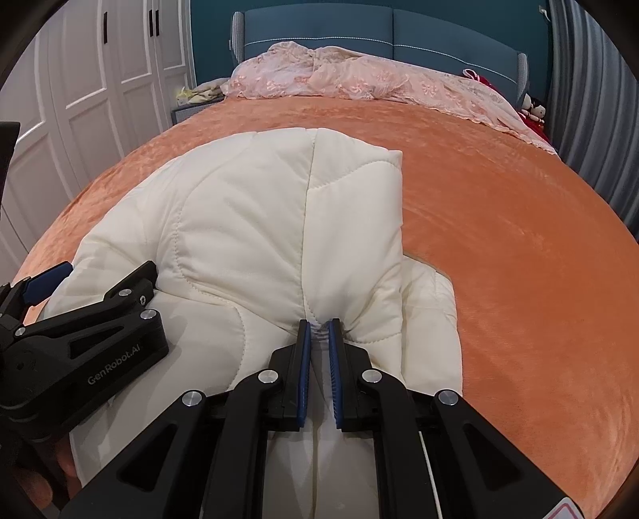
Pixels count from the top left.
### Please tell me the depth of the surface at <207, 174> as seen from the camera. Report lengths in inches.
4.9 in.

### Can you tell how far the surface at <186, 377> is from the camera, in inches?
3.4 in.

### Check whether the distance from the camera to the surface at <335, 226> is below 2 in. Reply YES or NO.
NO.

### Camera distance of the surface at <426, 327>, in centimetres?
11.9 cm.

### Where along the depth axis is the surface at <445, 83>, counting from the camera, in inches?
31.7 in.

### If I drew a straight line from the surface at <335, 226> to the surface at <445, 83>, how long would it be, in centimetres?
123.5 cm.

